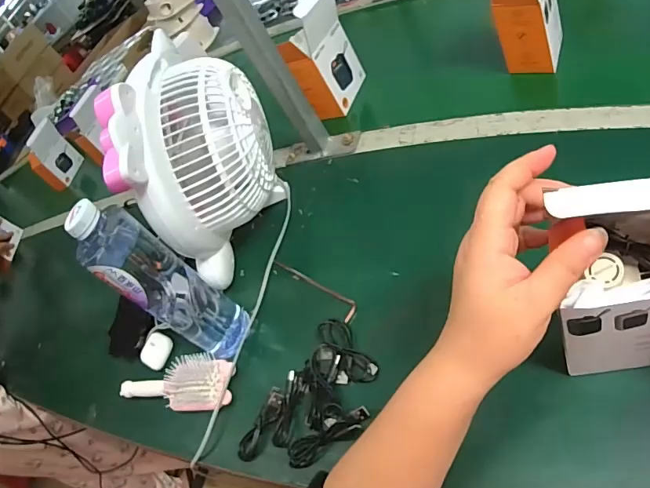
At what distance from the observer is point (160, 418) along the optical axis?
0.510 m

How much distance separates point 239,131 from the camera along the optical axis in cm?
48.7

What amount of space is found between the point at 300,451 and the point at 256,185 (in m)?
0.276

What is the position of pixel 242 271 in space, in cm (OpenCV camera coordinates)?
(-10.0, 3.1, 57.8)

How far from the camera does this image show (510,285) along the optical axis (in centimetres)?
23.5

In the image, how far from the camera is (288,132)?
69.2 centimetres

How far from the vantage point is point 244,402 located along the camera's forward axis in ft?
1.531

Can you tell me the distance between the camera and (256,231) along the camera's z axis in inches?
23.89

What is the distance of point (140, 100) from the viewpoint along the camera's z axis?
0.435 metres

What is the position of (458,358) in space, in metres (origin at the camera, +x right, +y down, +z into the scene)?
(0.071, 0.062, 0.247)

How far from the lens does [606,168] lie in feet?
1.507

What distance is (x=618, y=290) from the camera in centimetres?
24.7

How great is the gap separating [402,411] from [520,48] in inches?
18.82

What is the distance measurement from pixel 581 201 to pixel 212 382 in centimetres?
39.9

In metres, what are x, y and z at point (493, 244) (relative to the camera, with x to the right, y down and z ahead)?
(0.088, 0.000, 0.243)
